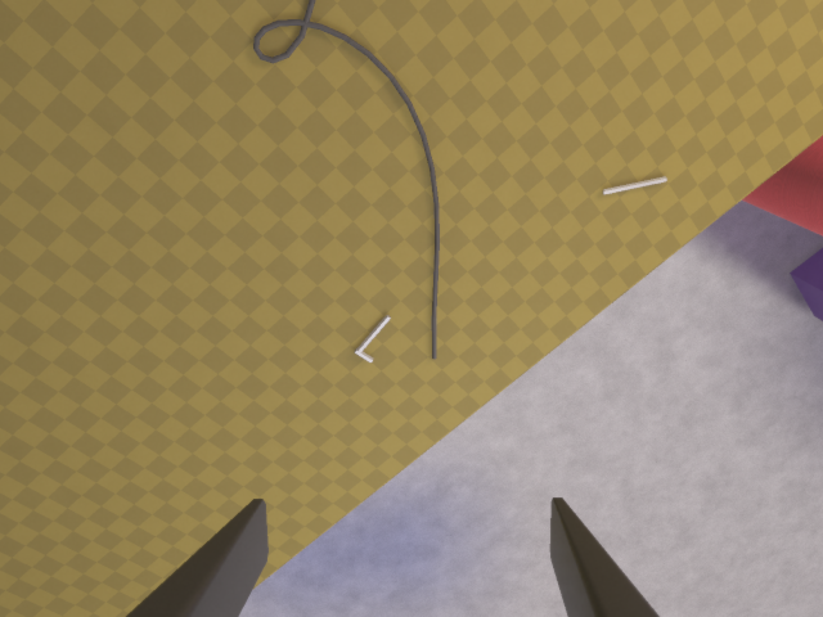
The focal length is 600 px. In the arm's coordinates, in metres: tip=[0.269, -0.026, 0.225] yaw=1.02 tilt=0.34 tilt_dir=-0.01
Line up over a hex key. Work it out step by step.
Hex key: pixel (369, 339)
Where the gripper would land: (358, 210)
Error right in the image ≈ 0.002 m
Error up in the image ≈ -0.095 m
Image right, in the arm's axes = (cos(yaw), sin(yaw)) = (cos(1.02), sin(1.02)) = (0.523, 0.852)
Image up, in the arm's axes = (-sin(yaw), cos(yaw)) = (-0.852, 0.523)
Move = error right × image right + error up × image up = 0.002 × (0.523, 0.852) + (-0.095) × (-0.852, 0.523) = (0.082, -0.048) m
New position = tip + move = (0.269, -0.026) + (0.082, -0.048) = (0.351, -0.074) m
Distance to move = √(0.082² + (-0.048)²) = 0.095 m
Already lined up (within 0.02 m)? 0.095 ≥ 0.02, so no
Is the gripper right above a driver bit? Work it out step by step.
Driver bit: pixel (634, 185)
Where the gripper would land: (358, 210)
Error right in the image ≈ 0.190 m
Error up in the image ≈ 0.008 m
Image right, in the arm's axes = (cos(yaw), sin(yaw)) = (cos(1.02), sin(1.02)) = (0.523, 0.852)
Image up, in the arm's axes = (-sin(yaw), cos(yaw)) = (-0.852, 0.523)
Move = error right × image right + error up × image up = 0.190 × (0.523, 0.852) + 0.008 × (-0.852, 0.523) = (0.093, 0.166) m
New position = tip + move = (0.269, -0.026) + (0.093, 0.166) = (0.362, 0.140) m
Distance to move = √(0.093² + 0.166²) = 0.190 m
Lined up (within 0.02 m)? 0.190 ≥ 0.02, so no
